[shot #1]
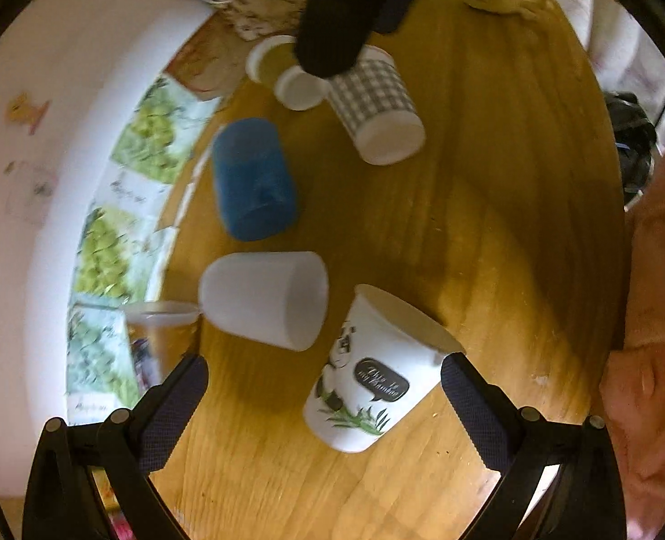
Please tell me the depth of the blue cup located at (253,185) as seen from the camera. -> Maybe 19.8 cm.
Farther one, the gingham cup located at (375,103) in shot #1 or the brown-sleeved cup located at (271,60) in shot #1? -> The brown-sleeved cup, by depth.
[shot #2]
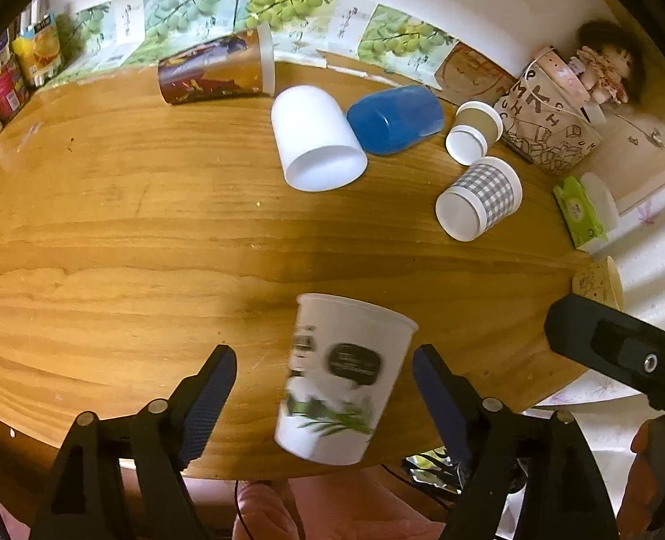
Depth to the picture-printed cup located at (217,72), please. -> The picture-printed cup located at (217,72) sits about 19.5 cm away.
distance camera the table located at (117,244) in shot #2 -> The table located at (117,244) in shot #2 sits about 16.5 cm away.
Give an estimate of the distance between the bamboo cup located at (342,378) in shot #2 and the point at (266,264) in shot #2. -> Best guess: 10.6 cm.
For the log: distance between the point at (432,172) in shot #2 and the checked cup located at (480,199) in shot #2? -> That's roughly 9.0 cm.
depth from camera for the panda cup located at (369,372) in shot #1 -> The depth is 12.1 cm.
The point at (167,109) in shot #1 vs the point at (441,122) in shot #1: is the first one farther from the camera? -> yes
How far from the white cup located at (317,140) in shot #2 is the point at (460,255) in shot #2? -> roughly 17.6 cm
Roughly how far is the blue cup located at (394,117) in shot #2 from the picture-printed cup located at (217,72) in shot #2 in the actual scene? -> Around 17.2 cm.
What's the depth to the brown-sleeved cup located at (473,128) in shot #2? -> Depth: 27.3 cm.
